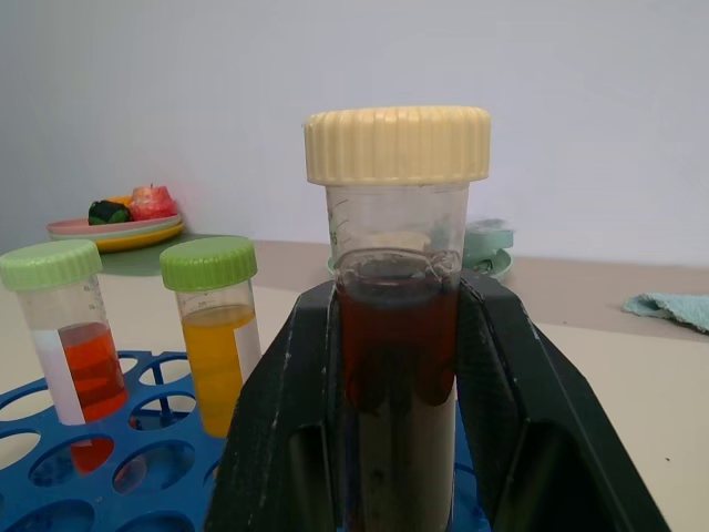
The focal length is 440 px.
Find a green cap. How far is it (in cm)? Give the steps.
Position in the image: (203, 265)
Endpoints: (161, 272), (255, 256)
Size in pixels = √((255 - 161)² + (272 - 256)²) = 95 px
Real size ≈ 3.3 cm
Depth = focal length · real size / size in pixels = 440 · 3.3 / 95 = 15.3 cm
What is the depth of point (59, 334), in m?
0.171
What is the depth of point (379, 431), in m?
0.085
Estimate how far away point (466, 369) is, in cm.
8.0
